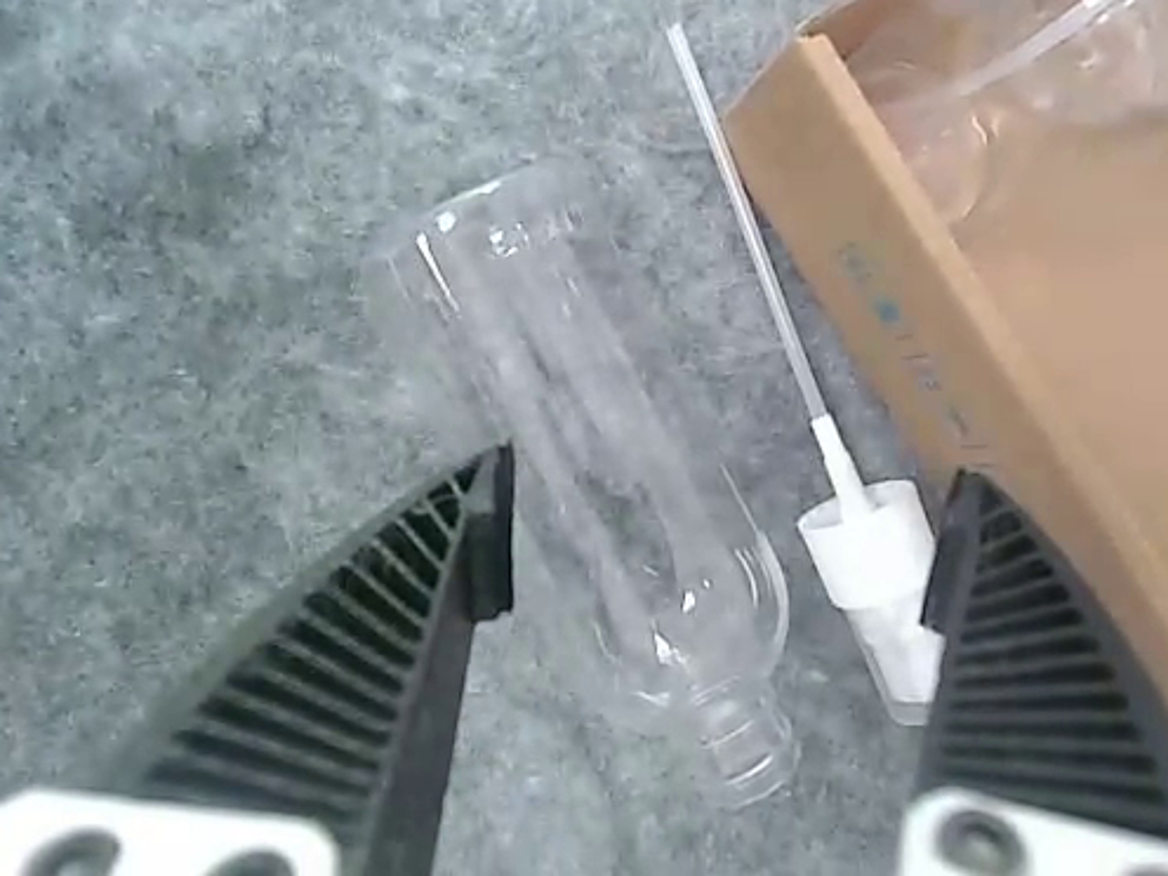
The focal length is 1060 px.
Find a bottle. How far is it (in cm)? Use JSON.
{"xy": [495, 286], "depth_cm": 22.6}
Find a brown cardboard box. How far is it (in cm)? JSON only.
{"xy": [1133, 340], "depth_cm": 26.8}
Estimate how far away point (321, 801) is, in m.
0.083
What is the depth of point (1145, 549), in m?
0.172
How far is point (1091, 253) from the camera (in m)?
0.270
